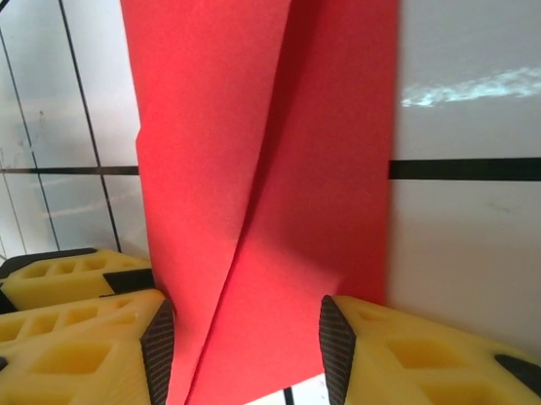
**Question:** Which way and how far, horizontally and vertically, to line the fingers up with the red paper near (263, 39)? Reply in plain English.
**Answer:** Go 0.4 cm to the right and 6.1 cm up.

